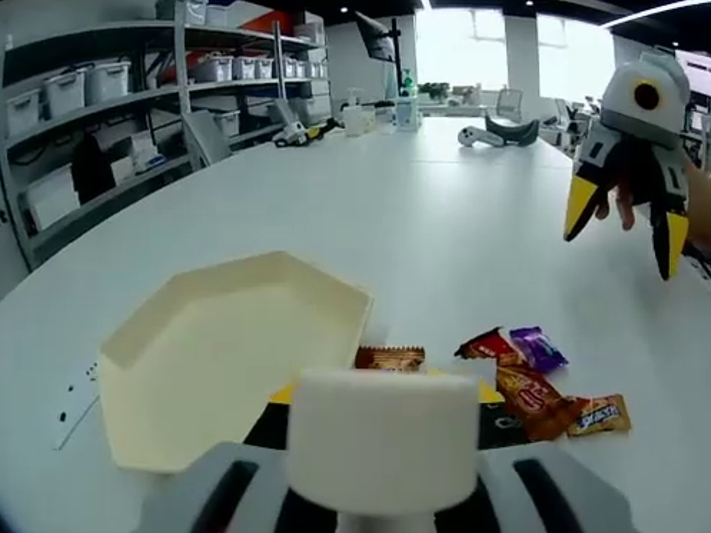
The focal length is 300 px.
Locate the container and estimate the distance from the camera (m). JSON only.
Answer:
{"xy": [228, 350], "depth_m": 0.203}

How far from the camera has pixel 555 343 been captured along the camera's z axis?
0.565 feet

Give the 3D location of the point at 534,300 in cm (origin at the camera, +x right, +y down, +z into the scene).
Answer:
(14.4, 3.0, 21.3)

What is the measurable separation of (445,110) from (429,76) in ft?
7.359

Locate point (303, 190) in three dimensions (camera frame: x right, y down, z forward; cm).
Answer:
(-9.4, -13.5, 52.8)

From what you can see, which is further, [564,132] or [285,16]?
[564,132]

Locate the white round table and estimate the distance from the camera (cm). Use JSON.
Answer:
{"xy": [452, 206], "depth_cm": 39.4}

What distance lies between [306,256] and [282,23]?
15.166 feet

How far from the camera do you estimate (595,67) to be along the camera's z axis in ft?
10.434

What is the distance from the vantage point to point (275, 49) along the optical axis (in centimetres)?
260.9

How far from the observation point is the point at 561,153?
25.88 inches

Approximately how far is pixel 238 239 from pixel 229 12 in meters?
2.893

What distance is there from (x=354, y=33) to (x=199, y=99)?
3.177m

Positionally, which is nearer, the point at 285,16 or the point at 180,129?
the point at 180,129

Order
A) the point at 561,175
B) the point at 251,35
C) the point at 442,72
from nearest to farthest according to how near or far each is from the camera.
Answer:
the point at 561,175 < the point at 251,35 < the point at 442,72

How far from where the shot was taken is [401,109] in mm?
1044

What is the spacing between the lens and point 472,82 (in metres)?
4.167

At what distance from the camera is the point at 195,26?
1.559 meters

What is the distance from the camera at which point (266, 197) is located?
0.520 meters
